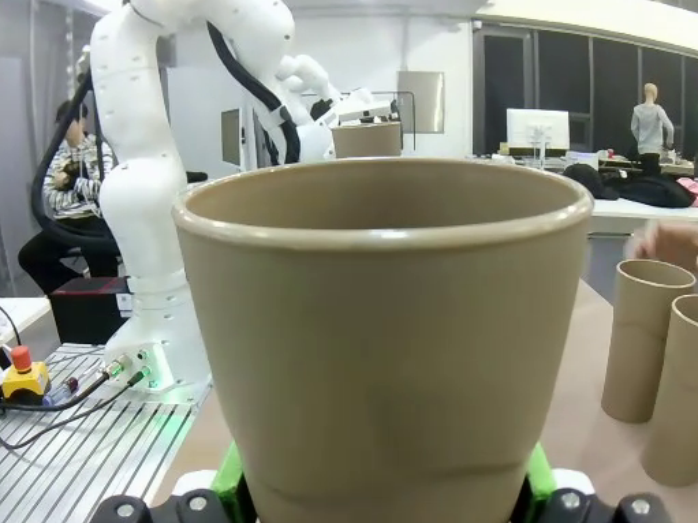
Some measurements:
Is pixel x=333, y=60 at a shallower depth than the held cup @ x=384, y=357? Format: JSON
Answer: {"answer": false}
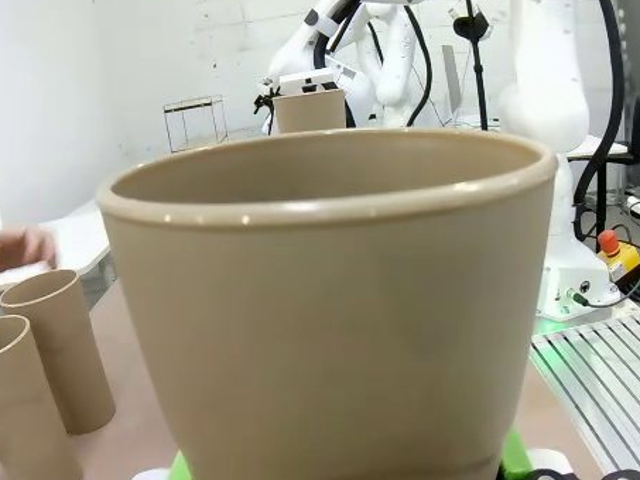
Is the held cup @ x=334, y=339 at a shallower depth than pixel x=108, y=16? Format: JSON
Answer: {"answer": true}
